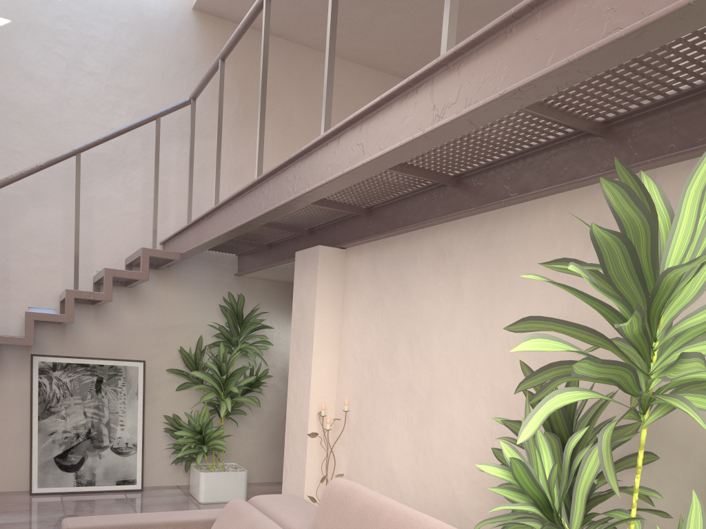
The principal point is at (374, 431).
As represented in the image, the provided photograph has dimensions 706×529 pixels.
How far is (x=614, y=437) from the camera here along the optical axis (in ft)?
6.01

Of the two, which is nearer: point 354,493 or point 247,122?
point 354,493

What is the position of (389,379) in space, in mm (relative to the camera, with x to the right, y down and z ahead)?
(84, -289, 3501)

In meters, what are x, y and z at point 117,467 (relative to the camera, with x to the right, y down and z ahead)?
(-2.27, 0.32, 5.53)

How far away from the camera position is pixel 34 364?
5167 mm

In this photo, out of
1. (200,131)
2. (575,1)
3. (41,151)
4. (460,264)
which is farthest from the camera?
(200,131)

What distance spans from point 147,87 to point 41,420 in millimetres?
2992

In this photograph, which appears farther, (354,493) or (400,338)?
(400,338)

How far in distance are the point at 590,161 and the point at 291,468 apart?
273 centimetres

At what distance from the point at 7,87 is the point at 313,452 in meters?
3.87

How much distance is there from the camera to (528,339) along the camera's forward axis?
4.45 feet

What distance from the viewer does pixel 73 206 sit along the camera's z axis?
5242 millimetres

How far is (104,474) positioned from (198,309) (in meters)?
1.73

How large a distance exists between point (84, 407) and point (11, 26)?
9.88ft

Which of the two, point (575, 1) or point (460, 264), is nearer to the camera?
point (575, 1)

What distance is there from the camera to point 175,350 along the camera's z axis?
580cm

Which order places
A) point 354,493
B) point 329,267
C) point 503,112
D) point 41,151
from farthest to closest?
1. point 41,151
2. point 329,267
3. point 354,493
4. point 503,112

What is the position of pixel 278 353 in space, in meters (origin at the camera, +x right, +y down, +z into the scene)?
(-0.97, -0.78, 6.28)

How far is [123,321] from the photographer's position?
555 centimetres

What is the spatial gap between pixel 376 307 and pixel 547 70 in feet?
7.36

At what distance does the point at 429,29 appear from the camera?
552 centimetres

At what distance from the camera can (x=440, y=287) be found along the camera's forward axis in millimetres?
3075

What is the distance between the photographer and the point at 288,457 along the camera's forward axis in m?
4.33
